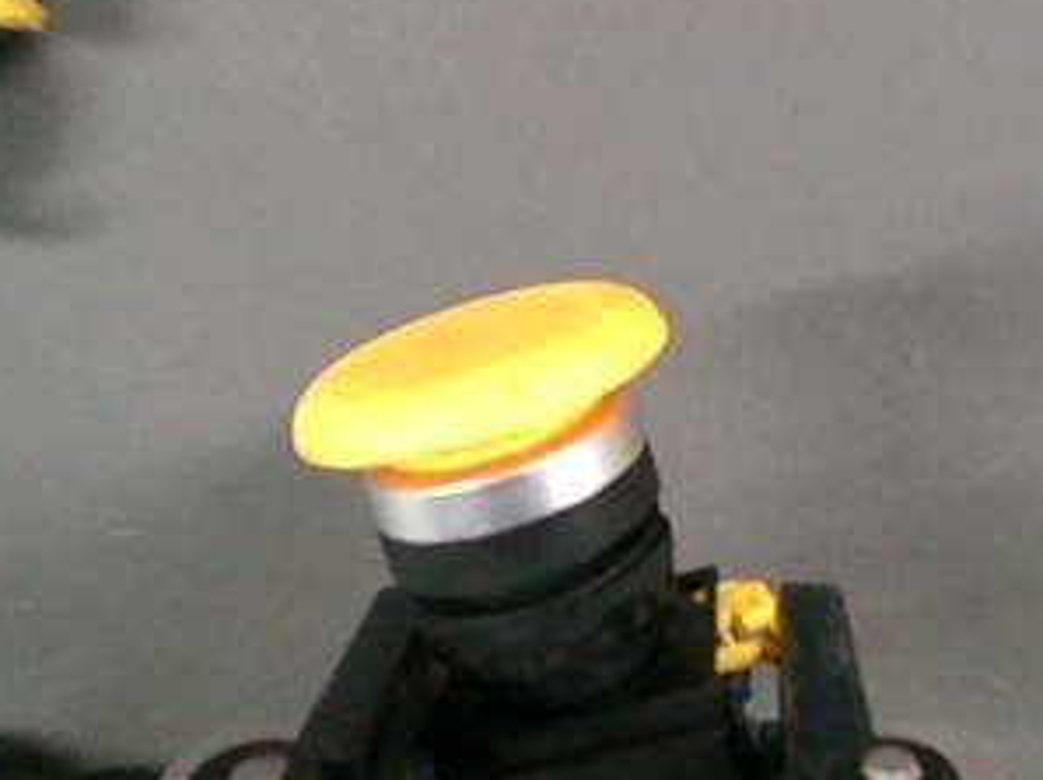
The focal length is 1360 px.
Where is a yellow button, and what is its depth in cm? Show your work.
Location: (467, 390)
Endpoints: (295, 445), (664, 322)
Apparent size = √((664 − 295)² + (445 − 322)²) = 389 px
Physical size ≈ 4.0 cm
Depth = focal length × physical size ÷ apparent size = 1360 × 4.0 ÷ 389 = 14.0 cm
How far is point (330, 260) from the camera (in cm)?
22.5
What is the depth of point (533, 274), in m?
0.226
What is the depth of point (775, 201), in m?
0.225
